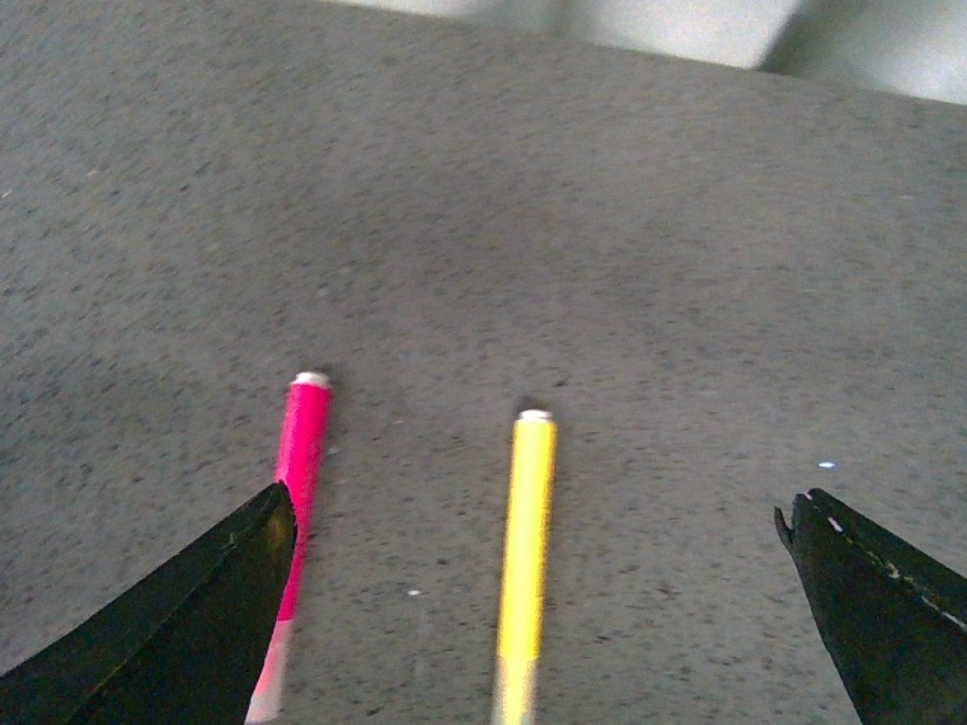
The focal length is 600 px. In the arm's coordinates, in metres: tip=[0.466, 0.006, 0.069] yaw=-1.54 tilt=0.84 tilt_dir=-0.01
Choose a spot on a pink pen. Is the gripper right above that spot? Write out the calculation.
Pink pen: at (307, 408)
Going straight down, the gripper lands at: (479, 539)
Gap right in the picture ≈ -0.074 m
Gap up in the picture ≈ 0.052 m
Picture right, in the arm's axes = (cos(yaw), sin(yaw)) = (cos(-1.54), sin(-1.54)) = (0.031, -1.000)
Picture up, in the arm's axes = (-sin(yaw), cos(yaw)) = (1.000, 0.031)
Move = gap right × picture right + gap up × picture up = -0.074 × (0.031, -1.000) + 0.052 × (1.000, 0.031) = (0.050, 0.076) m
Goal = tip + move = (0.466, 0.006) + (0.050, 0.076) = (0.516, 0.082) m
Distance to move = √(0.050² + 0.076²) = 0.091 m
Lined up (within 0.02 m)? 0.091 ≥ 0.02, so no
